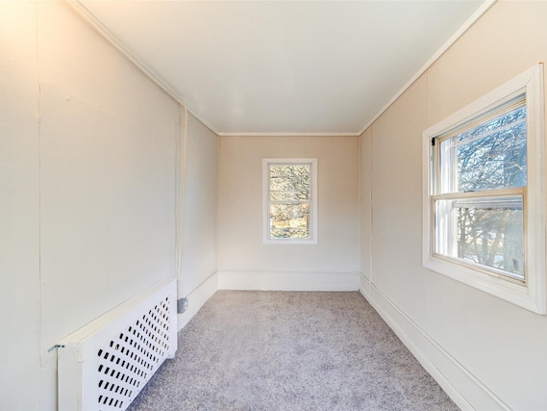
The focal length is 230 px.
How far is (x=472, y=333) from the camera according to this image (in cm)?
138

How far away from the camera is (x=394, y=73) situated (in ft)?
6.36

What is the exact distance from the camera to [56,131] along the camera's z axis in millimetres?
1228

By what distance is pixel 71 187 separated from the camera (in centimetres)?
131

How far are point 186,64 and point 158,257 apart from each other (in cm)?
162

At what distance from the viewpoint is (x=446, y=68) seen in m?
1.58

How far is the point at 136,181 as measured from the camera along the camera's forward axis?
72.4 inches

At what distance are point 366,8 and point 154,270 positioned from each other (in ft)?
7.87

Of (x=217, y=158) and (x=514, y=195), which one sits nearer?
(x=514, y=195)

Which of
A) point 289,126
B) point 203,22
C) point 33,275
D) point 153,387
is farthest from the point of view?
point 289,126

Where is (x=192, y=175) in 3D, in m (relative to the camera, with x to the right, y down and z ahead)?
(-0.96, -0.35, 2.84)

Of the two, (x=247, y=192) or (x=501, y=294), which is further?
(x=247, y=192)

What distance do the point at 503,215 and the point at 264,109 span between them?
2351mm

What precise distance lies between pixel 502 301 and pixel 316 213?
2556mm

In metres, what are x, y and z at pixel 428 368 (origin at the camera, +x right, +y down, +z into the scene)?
(1.23, 1.28, 1.79)

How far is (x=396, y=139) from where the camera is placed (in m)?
2.37

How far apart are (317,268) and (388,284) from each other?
4.07ft

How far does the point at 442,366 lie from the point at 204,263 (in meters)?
2.72

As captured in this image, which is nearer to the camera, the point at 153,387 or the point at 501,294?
the point at 501,294

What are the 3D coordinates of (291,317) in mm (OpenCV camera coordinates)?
(226, 1329, 2773)

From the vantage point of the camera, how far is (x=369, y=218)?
3.16 m

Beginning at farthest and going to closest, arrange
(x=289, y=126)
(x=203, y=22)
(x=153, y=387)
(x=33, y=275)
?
1. (x=289, y=126)
2. (x=153, y=387)
3. (x=203, y=22)
4. (x=33, y=275)

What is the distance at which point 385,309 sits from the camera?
2607 millimetres
